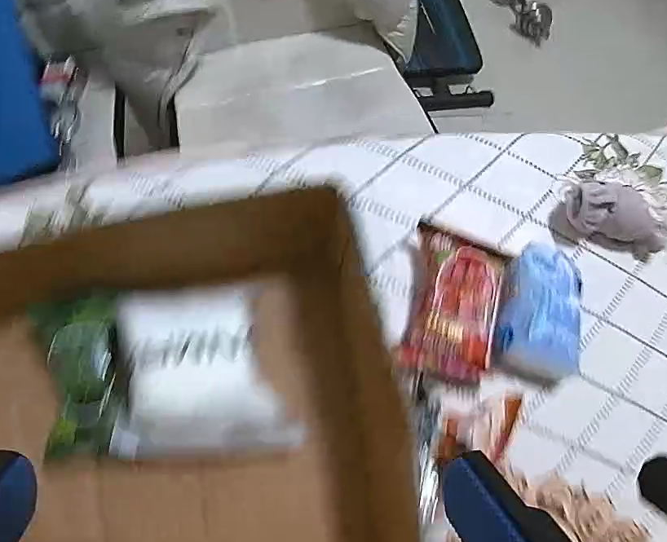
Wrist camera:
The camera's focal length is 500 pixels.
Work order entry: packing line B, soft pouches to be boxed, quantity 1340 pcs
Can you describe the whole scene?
An open brown box with a white pack and a green pack inside sits over a table covered in a white cloth with crossing lines. To the right of the box are a red packet, a light-blue pack and a greyish-purple bundled item. A pale seat and a light floor can be seen behind the table.
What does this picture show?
It shows an open cardboard box holding a couple of packs, with more packets beside it on a table with a patterned white cover.
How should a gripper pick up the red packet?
Grip it gently across its sides so the wrapper isn't crushed or torn.
Depth estimate for point x=363, y=210, please.
~41.0 centimeters
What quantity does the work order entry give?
1340 pcs
Give the depth of the white soft pack @ x=196, y=371 relative to the camera.
~29.3 centimeters
